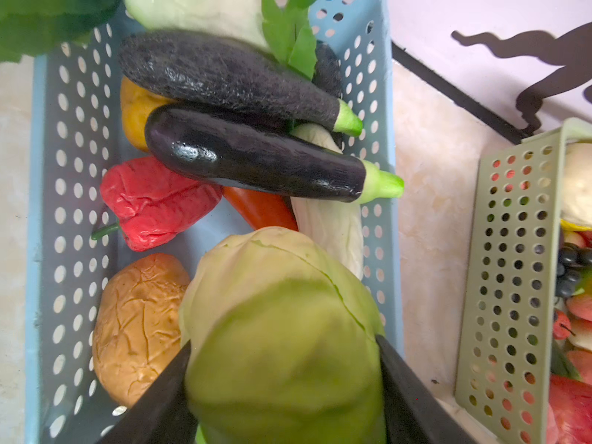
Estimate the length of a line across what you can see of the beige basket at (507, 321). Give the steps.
True size: about 28.3 cm
Edges: (476, 419), (569, 118)
Size in pixels = sqrt((569 - 476)^2 + (419 - 118)^2) = 315 px
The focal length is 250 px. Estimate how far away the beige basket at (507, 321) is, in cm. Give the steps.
Distance from the camera = focal length * true size / size in pixels = 250 * 28.3 / 315 = 22.5 cm
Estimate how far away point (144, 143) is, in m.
0.164
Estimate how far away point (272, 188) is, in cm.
15.5
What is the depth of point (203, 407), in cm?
6.8
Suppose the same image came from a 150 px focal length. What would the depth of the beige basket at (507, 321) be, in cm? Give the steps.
Distance from the camera = focal length * true size / size in pixels = 150 * 28.3 / 315 = 13.5 cm
